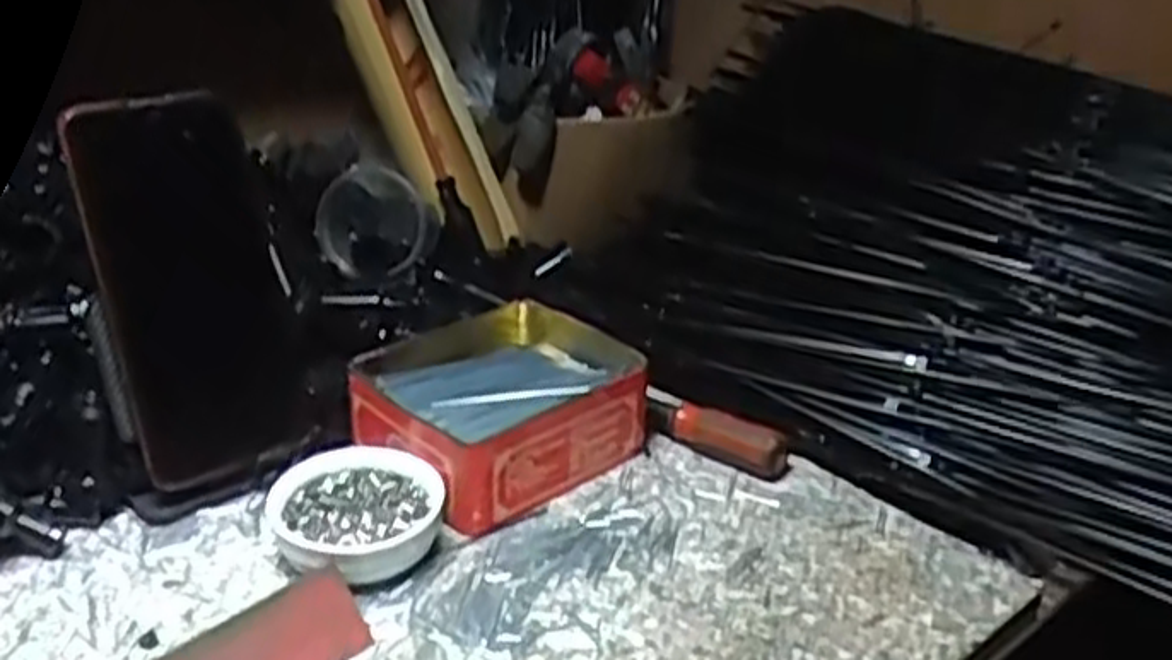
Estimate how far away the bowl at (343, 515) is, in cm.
47.4
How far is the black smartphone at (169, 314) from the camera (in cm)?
49.2
